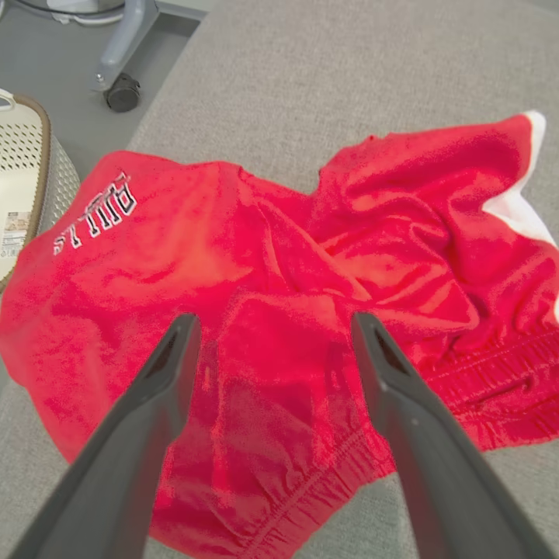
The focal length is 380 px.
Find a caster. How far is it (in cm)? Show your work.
Position in the image: (122, 92)
Endpoints: (111, 109), (137, 81)
Size in the image = √((137 − 111)² + (109 − 81)²) = 38 px
True size ≈ 6.9 cm
Depth = focal length × true size / size in the image = 380 × 6.9 / 38 = 69.0 cm
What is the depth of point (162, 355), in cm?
8.7
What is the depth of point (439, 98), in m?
0.23
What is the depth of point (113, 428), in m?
0.07
